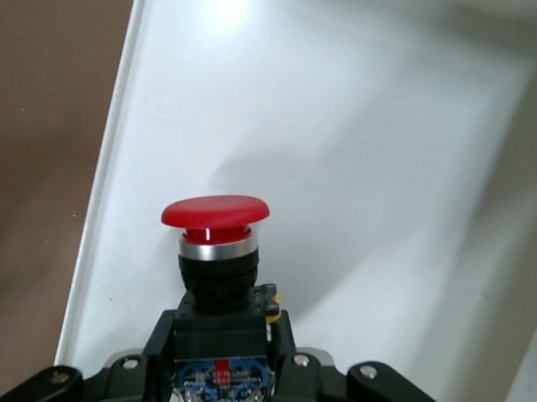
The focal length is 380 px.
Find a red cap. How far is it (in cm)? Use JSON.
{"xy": [211, 219], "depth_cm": 12.5}
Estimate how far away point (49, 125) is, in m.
0.310
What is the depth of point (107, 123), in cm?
31.0
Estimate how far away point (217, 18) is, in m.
0.166
